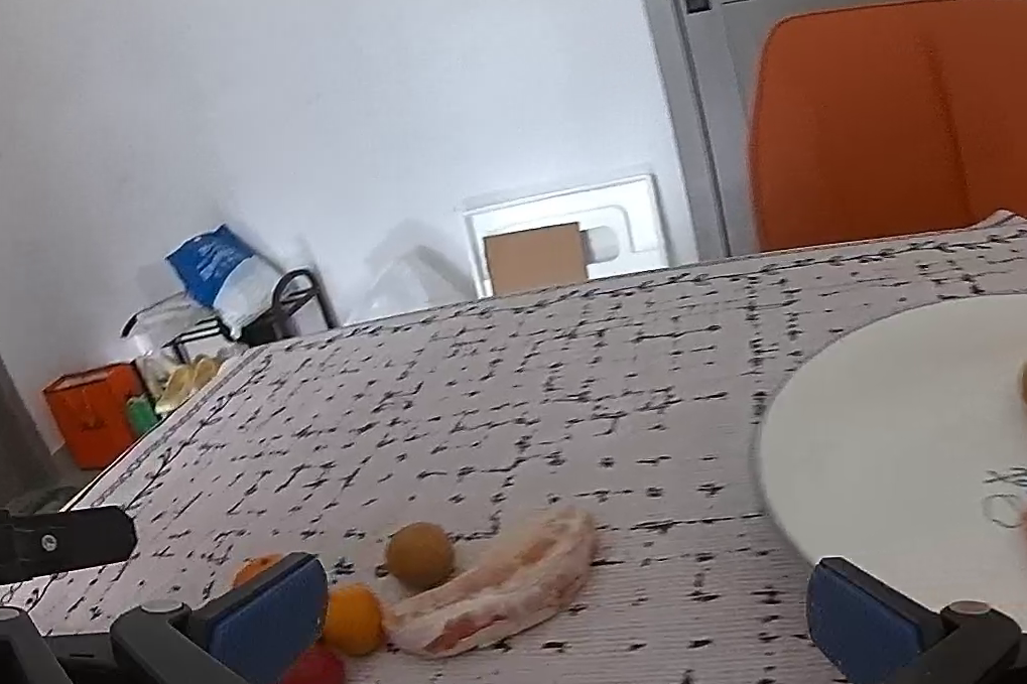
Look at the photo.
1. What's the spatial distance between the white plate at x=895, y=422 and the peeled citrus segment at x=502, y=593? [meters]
~0.163 meters.
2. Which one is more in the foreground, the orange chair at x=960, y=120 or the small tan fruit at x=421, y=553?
The small tan fruit.
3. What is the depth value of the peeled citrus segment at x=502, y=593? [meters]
~0.246 meters.
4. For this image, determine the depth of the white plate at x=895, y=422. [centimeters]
~27.5 centimeters.
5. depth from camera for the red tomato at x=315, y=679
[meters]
~0.231 meters.
